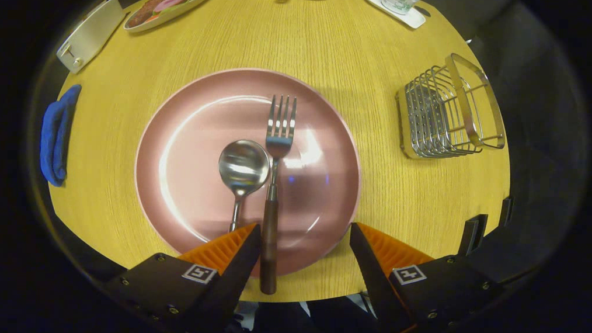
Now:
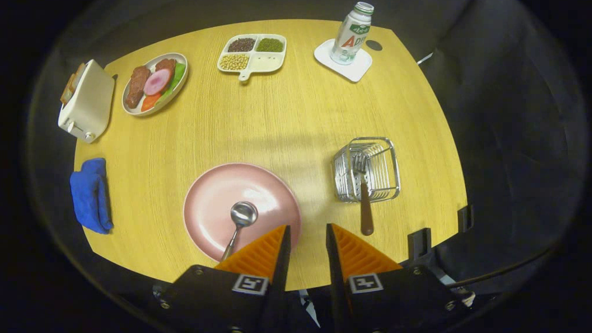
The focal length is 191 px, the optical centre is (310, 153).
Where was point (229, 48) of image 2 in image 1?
out of view
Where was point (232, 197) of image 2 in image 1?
[232, 130]
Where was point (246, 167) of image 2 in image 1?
[268, 77]
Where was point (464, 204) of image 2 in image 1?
[507, 194]
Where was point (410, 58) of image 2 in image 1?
[456, 33]
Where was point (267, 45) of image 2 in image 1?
out of view
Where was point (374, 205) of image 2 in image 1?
[443, 172]
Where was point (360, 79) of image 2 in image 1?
[416, 29]
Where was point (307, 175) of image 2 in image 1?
[363, 106]
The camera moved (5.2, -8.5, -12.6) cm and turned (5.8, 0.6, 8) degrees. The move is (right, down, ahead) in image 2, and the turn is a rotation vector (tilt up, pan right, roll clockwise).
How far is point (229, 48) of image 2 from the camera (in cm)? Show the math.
Same point in image 1: out of view, so can't triangulate
Depth ≈ 38.3 cm
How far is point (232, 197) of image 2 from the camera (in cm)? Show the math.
Same point in image 1: (232, 130)
Lens distortion: too large to triangulate
Depth ≈ 28.7 cm
